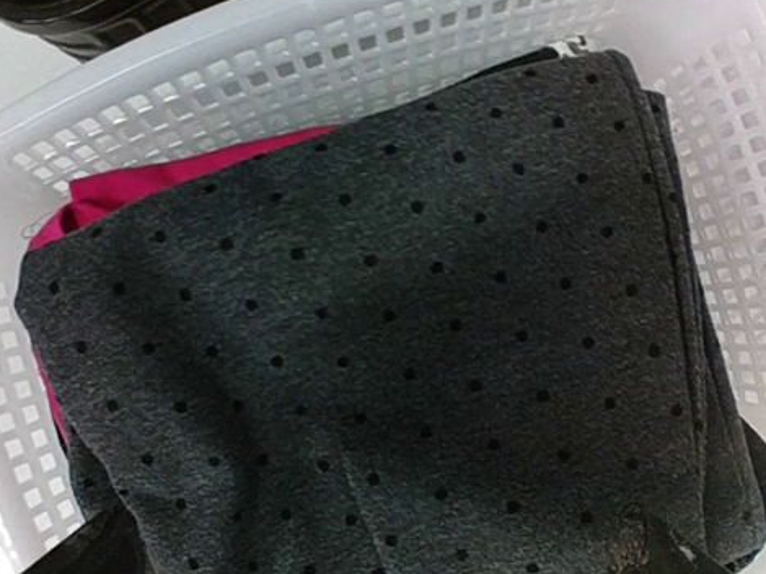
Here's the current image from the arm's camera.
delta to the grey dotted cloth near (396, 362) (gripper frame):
right by 0.009 m, down by 0.021 m and forward by 0.087 m
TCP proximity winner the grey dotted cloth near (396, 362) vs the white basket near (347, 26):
grey dotted cloth
